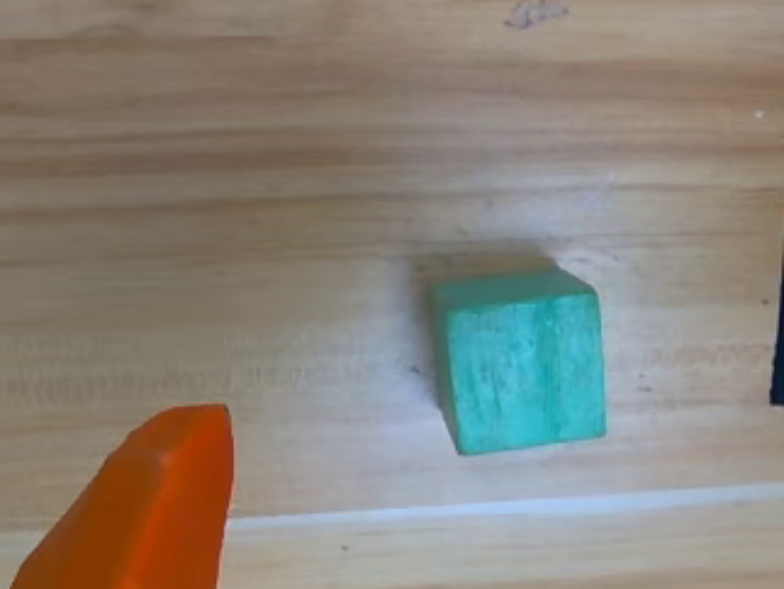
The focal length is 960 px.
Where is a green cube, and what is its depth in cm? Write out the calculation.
Location: (519, 337)
Opposite edges: (439, 371), (601, 349)
Size in pixels = sqrt((601 - 439)^2 + (371 - 349)^2) = 163 px
Real size: about 4.3 cm
Depth = focal length * real size / size in pixels = 960 * 4.3 / 163 = 25.3 cm
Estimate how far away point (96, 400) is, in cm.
27.9
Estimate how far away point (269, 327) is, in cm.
28.0
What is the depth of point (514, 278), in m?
0.275
